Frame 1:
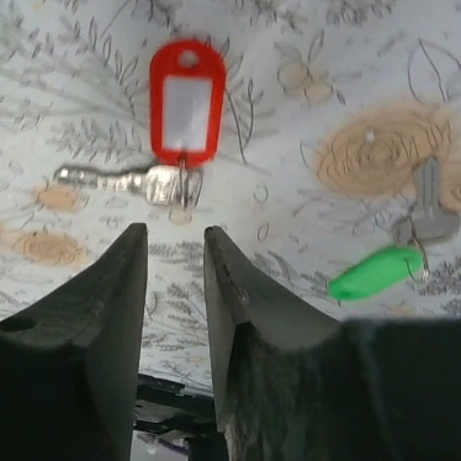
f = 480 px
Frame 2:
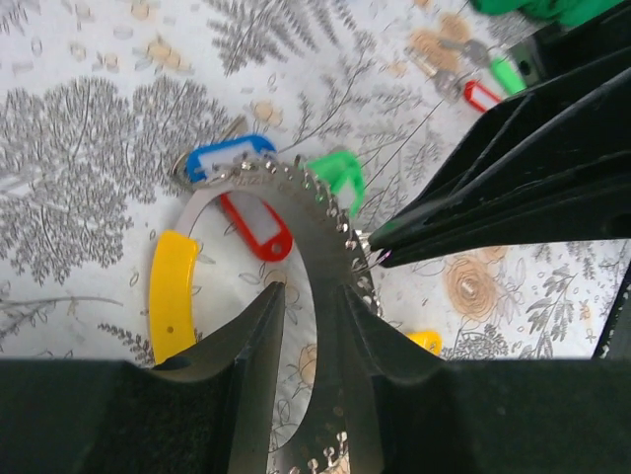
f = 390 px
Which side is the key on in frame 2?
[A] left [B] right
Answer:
B
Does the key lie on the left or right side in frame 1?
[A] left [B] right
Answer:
A
